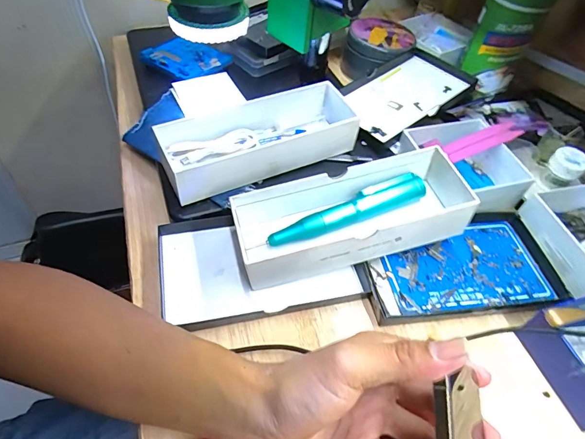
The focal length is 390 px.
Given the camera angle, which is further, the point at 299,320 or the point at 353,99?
the point at 353,99

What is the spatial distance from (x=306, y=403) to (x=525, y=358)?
8.35 inches

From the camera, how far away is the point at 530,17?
1.516 feet

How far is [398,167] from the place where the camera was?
0.367m

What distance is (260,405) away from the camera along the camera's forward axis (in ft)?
0.708

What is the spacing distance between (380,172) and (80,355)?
0.281 m

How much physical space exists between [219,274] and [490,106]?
0.443m

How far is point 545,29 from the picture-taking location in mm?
509

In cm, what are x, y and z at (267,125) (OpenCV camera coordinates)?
(-2.8, -10.4, 42.6)

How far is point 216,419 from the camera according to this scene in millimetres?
224

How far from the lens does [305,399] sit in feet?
0.669

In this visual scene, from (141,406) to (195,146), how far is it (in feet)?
0.781

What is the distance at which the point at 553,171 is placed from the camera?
1.409 feet

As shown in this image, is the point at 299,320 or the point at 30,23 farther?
the point at 30,23

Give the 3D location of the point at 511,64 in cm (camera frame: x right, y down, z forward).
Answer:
(28.2, -19.9, 50.2)

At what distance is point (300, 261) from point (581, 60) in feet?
1.518

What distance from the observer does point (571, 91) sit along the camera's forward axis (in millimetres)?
519

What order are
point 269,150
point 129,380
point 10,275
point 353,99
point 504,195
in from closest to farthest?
point 129,380 → point 10,275 → point 269,150 → point 504,195 → point 353,99

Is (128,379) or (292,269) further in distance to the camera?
(292,269)

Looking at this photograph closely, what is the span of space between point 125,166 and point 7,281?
0.189 metres

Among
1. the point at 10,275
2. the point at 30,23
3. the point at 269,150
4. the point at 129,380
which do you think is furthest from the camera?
the point at 30,23

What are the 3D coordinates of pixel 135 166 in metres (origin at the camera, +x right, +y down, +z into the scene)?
(-0.176, -0.059, 0.429)

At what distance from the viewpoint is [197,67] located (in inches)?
19.71
